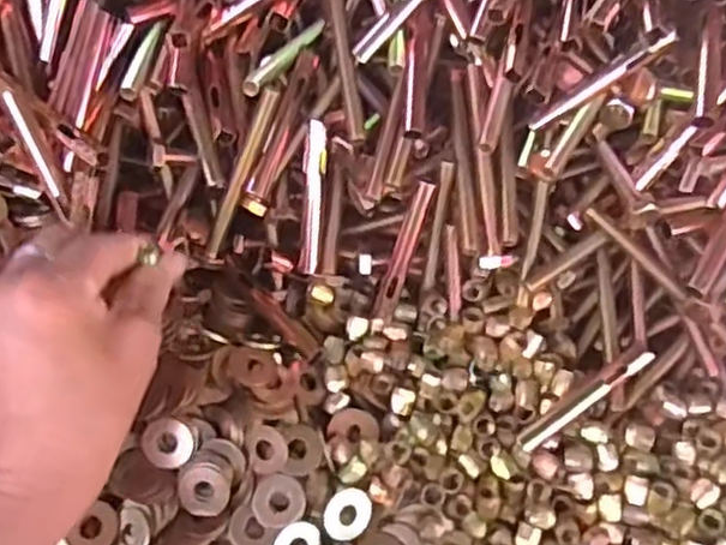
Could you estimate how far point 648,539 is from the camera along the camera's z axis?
39.2 cm

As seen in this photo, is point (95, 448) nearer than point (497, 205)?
Yes

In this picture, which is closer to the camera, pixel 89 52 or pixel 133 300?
pixel 133 300

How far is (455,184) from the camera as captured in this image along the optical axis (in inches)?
16.09

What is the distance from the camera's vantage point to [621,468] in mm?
402

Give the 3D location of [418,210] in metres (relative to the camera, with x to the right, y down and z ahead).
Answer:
(0.029, -0.032, 0.409)

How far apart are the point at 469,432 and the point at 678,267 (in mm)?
149

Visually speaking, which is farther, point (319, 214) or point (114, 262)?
point (319, 214)

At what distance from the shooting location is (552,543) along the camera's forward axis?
1.306ft

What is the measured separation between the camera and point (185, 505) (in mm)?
392

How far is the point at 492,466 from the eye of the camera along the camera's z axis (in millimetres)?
412

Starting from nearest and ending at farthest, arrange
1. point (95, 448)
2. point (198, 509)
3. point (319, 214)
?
point (95, 448)
point (198, 509)
point (319, 214)

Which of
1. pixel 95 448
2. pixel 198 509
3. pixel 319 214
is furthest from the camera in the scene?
pixel 319 214

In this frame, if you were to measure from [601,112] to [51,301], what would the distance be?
0.28 meters

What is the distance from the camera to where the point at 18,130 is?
392mm

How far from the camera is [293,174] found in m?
0.44

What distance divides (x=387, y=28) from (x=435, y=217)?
102mm

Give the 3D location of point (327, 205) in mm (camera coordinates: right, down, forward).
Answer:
(-20, -37, 438)

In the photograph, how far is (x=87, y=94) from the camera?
16.18 inches

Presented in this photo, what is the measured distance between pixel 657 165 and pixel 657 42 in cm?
6.6

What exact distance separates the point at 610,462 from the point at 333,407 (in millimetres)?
144

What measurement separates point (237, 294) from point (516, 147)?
6.94 inches

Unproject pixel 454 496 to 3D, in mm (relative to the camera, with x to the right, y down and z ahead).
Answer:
(47, 114, 408)
